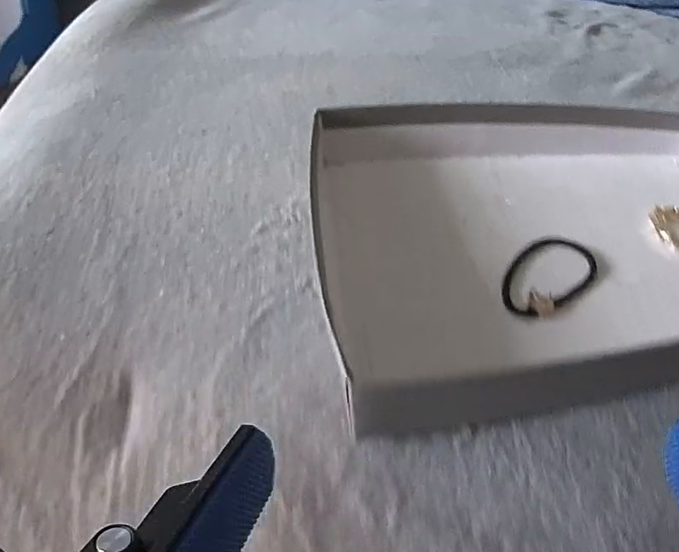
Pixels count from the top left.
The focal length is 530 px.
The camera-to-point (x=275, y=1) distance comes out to 23.6 inches.
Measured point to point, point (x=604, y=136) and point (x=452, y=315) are 7.6 inches apart.
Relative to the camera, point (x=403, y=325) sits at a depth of 8.7 inches.
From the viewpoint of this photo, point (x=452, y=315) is 8.8 inches away.
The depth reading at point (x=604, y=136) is 12.3 inches.
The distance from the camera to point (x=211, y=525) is 3.3 inches.
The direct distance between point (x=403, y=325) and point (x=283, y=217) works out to 3.8 inches.
